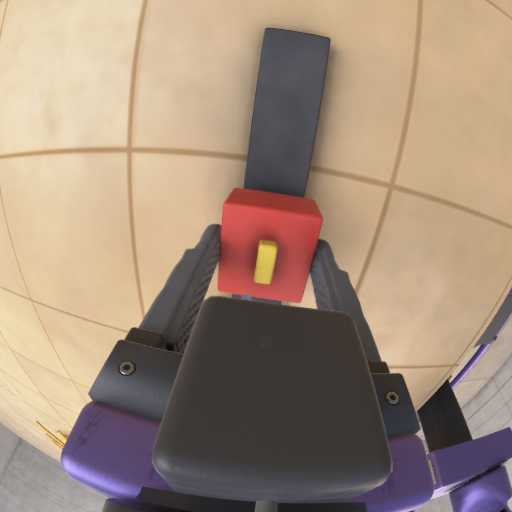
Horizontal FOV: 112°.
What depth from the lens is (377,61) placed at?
14.3cm

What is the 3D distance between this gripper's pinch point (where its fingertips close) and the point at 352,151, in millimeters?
99

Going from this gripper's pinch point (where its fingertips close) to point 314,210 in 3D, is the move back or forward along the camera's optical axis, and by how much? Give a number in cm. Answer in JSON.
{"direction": "back", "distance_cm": 2.4}

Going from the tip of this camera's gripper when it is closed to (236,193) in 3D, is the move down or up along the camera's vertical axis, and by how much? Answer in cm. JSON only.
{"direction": "up", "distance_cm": 2.9}

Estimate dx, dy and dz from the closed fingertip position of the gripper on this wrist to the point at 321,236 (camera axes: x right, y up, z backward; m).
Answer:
(0.048, 0.008, -0.048)

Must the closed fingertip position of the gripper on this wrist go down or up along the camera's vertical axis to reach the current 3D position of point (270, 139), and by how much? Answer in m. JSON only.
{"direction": "up", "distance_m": 0.071}

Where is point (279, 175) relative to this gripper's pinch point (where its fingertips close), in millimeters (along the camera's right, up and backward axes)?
(9, 48, -10)

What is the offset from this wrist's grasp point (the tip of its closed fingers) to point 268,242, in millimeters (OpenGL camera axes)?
(-1, -1, 28)

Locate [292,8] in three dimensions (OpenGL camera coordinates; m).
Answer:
(0.027, 0.182, -0.130)

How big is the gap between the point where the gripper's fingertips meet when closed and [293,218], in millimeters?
35

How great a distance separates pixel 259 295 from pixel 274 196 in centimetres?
6.2

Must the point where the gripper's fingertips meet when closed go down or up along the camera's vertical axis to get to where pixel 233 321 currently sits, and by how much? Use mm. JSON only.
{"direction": "down", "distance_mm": 20}

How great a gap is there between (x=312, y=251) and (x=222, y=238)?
51 millimetres

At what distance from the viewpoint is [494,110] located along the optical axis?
0.140m

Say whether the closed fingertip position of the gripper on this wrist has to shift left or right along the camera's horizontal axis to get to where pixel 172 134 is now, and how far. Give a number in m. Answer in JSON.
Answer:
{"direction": "left", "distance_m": 0.073}

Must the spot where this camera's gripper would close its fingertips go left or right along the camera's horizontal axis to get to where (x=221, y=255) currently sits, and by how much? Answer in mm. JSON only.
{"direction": "left", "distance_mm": 28}

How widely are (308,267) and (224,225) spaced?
0.054 m

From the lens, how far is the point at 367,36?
0.440 feet

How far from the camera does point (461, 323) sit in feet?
0.833

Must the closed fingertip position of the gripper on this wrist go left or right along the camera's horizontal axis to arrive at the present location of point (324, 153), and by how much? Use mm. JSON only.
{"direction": "right", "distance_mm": 45}
